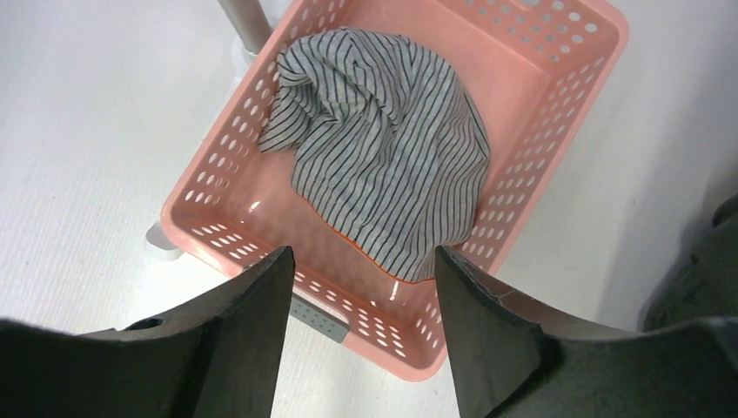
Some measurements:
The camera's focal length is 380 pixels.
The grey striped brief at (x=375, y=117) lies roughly 13.5 cm from the fingertips.
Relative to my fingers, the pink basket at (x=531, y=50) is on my right.
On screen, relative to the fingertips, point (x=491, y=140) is higher.
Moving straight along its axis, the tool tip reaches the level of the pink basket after 23.3 cm.
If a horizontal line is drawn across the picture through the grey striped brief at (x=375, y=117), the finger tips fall below it.
